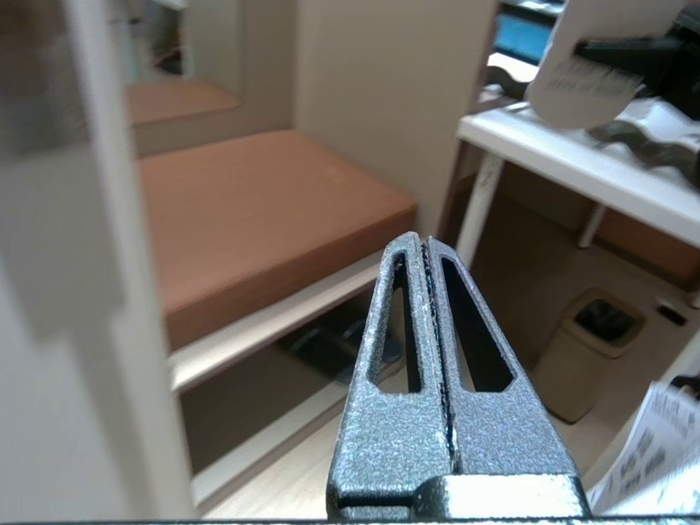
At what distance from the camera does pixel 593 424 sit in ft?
3.881

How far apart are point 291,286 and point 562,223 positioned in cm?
153.5

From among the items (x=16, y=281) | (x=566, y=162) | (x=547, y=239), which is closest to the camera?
(x=16, y=281)

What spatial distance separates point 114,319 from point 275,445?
65.4cm

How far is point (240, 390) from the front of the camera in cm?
109.3

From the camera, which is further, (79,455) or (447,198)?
(447,198)

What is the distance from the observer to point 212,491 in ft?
2.995

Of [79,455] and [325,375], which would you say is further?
[325,375]

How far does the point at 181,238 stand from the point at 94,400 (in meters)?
0.368

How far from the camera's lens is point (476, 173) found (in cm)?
98.7

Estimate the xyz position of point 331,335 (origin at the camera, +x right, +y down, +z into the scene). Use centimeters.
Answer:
(-4.7, 18.8, 123.8)

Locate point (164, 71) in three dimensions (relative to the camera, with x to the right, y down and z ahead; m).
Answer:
(-0.370, -0.382, 0.978)

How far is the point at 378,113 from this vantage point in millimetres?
1025

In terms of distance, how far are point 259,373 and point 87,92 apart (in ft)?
2.950

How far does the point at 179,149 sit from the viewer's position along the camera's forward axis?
106.1 centimetres

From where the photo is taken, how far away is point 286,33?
1088 mm

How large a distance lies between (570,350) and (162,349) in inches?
36.43

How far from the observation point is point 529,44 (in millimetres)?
1152

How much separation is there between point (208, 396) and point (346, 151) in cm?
64.2

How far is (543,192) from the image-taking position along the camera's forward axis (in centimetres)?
199.1

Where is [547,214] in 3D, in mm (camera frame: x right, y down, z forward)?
(857, -210, 2014)

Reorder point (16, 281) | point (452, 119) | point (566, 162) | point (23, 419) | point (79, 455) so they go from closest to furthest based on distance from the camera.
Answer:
point (16, 281) → point (23, 419) → point (79, 455) → point (566, 162) → point (452, 119)

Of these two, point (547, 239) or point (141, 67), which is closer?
point (141, 67)
